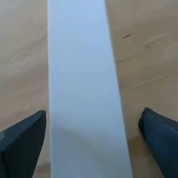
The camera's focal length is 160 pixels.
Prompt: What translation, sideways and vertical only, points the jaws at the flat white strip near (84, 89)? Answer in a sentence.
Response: The alignment correction needed for the flat white strip near (84, 89) in the gripper's own frame is 0.6 cm left and 2.0 cm up.

